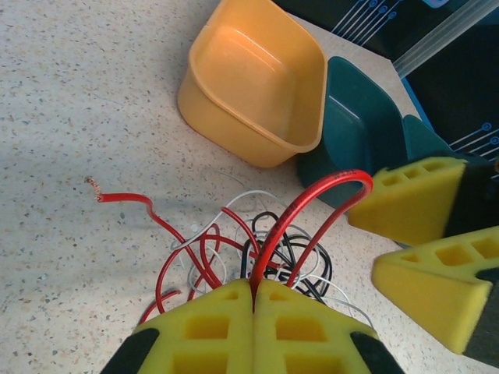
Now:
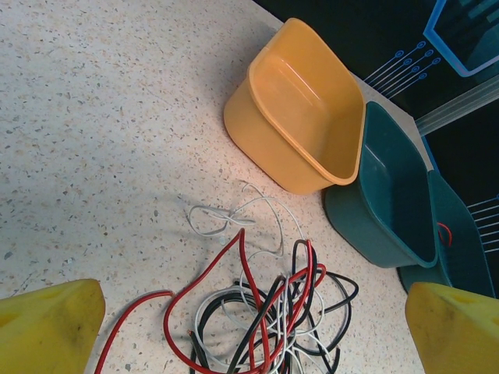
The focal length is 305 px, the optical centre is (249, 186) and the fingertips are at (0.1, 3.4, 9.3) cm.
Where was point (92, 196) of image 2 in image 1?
[54, 212]
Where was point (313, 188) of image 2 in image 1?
[279, 159]
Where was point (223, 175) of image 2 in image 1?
[186, 164]
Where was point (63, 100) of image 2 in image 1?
[7, 124]
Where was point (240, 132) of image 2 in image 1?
[196, 118]
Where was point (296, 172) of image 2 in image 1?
[258, 148]
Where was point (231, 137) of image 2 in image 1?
[190, 124]
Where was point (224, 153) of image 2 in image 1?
[185, 141]
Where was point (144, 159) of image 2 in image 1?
[102, 165]
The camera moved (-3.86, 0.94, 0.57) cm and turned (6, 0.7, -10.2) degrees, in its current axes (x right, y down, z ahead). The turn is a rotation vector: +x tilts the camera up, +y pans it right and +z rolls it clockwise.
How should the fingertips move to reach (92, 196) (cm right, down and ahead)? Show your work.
Same point in image 1: (54, 212)
Lens distortion: small
With the camera's turn undone = (54, 212) rotated by (-6, -0.7, 10.2) degrees = (43, 209)
Shift in x = 43 - 92 = -49 px
Pixels from centre = 43 - 249 = -206 px
Depth = (focal length · move right - pixels from centre · move ahead) / shift = (305 · (-3.86) - (-206) · 0.57) / (-49) = (-1177.3 - (-117.42)) / (-49) = -1059.88 / (-49) = 21.6 cm
Right of the camera = (x - centre x) · depth / focal length = (92 - 249) · 21.6 / 305 = -11.1 cm
Down from the camera = (y - centre y) · depth / focal length = (196 - 186) · 21.6 / 305 = 0.7 cm
From the fingertips = (right, down, depth) - fingertips = (-11.1, 0.7, 21.6) - (0.1, 3.4, 9.3) = (-11.2, -2.7, 12.3) cm
Would closing now pinch that exact spot? no
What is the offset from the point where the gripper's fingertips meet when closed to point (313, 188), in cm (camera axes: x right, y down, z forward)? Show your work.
Same point in image 1: (279, 159)
Lens distortion: small
With the camera's turn undone = (279, 159) rotated by (-6, -0.7, 10.2) degrees = (277, 196)
Shift in x = 277 - 313 = -36 px
Pixels from centre = 277 - 249 = 28 px
Depth = (focal length · move right - pixels from centre · move ahead) / shift = (305 · (-3.86) - 28 · 0.57) / (-36) = (-1177.3 - 15.96) / (-36) = -1193.26 / (-36) = 33.1 cm
Right of the camera = (x - centre x) · depth / focal length = (313 - 249) · 33.1 / 305 = 6.9 cm
Down from the camera = (y - centre y) · depth / focal length = (188 - 186) · 33.1 / 305 = 0.2 cm
From the fingertips = (right, down, depth) - fingertips = (6.9, 0.2, 33.1) - (0.1, 3.4, 9.3) = (6.8, -3.2, 23.8) cm
Would closing now pinch that exact spot? no
